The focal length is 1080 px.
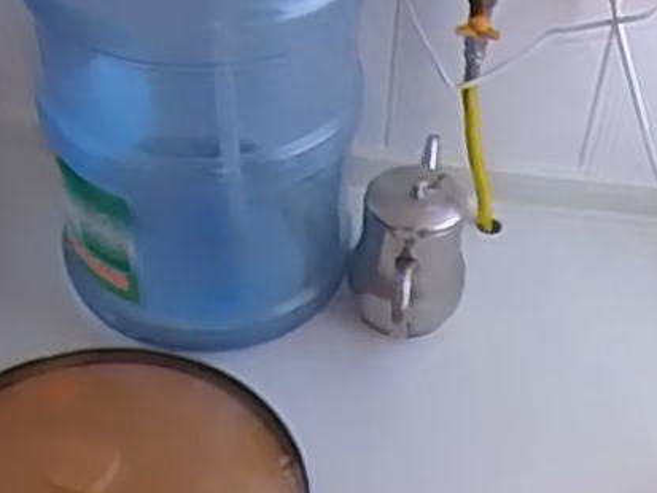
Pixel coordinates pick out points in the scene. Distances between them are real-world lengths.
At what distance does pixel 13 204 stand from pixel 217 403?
0.403m

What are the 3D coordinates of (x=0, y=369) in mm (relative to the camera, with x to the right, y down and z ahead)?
(-269, 102, 918)

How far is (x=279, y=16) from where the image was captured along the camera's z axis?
737 mm

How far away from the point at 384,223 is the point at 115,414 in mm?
272

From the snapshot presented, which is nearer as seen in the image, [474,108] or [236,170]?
[236,170]

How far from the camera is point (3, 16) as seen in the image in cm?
103.4

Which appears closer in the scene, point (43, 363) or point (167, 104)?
point (167, 104)

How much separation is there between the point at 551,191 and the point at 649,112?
0.401 ft

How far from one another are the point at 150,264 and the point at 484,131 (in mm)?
338

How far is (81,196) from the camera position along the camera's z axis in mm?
865

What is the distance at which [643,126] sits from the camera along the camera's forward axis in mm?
1004

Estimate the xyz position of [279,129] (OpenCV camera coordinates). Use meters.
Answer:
(-0.036, -0.086, 0.800)

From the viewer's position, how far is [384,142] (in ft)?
3.423

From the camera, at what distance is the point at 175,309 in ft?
2.971

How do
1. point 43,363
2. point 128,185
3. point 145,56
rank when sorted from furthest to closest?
1. point 43,363
2. point 128,185
3. point 145,56

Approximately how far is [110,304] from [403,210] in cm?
25.5

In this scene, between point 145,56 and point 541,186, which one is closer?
point 145,56

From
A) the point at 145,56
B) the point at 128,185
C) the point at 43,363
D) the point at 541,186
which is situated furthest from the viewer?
the point at 541,186

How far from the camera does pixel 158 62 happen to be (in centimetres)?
74.1

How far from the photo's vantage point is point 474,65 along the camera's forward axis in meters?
0.944

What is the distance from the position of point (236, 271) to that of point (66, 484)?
248 mm

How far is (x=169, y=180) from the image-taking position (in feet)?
2.669

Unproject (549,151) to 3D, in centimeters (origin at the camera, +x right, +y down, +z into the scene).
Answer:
(21.2, -9.1, 102.5)
